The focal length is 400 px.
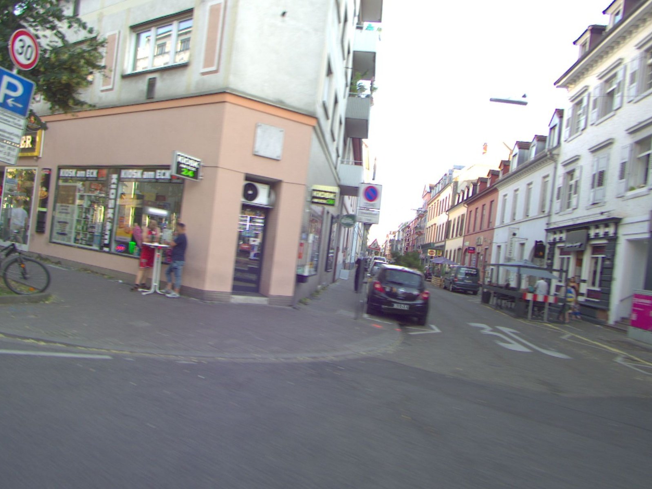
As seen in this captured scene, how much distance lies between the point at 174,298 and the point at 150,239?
145 centimetres

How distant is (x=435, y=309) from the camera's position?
15.5 metres

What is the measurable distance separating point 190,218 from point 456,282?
23.3 meters

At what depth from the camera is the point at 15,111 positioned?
21.5ft

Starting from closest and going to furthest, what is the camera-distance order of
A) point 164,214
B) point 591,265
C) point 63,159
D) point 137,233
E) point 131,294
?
point 131,294
point 137,233
point 63,159
point 164,214
point 591,265

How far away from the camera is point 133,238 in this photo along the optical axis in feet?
34.4

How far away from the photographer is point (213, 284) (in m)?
8.92

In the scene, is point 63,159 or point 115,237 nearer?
point 115,237

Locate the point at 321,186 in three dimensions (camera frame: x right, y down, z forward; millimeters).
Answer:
(-160, -1709, 12350)

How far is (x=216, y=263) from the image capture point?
896 cm

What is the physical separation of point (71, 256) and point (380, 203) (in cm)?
902

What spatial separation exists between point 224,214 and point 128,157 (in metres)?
3.67

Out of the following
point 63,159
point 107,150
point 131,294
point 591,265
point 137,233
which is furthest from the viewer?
point 591,265

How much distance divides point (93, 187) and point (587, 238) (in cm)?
2010

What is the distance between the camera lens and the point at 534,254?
83.1 ft

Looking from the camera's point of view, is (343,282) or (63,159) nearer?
(63,159)

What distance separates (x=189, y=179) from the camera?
9.22m

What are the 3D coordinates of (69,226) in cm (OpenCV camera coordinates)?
(-770, -52, 1184)

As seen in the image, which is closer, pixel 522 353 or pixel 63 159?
pixel 522 353

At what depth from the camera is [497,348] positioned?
9028 mm

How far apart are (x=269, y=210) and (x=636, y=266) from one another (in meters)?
14.9

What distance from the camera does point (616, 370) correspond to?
8278mm

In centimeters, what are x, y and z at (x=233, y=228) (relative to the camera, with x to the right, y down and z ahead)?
(-210, -35, 910)
